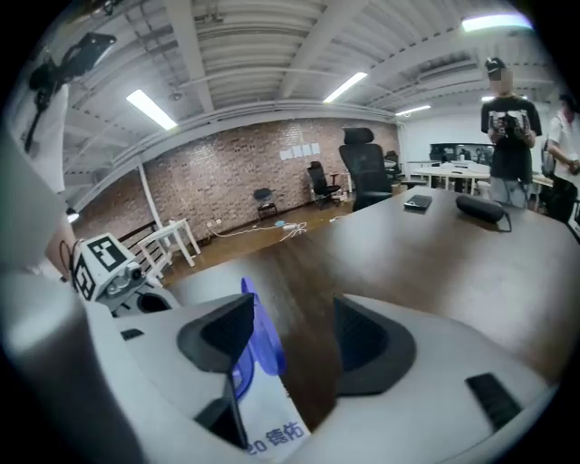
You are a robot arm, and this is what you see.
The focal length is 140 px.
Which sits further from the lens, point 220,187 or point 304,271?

point 220,187

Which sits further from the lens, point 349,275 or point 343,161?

point 343,161

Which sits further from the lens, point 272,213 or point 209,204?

point 272,213

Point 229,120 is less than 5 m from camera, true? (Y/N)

Y

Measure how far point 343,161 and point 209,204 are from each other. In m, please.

about 3.12 m

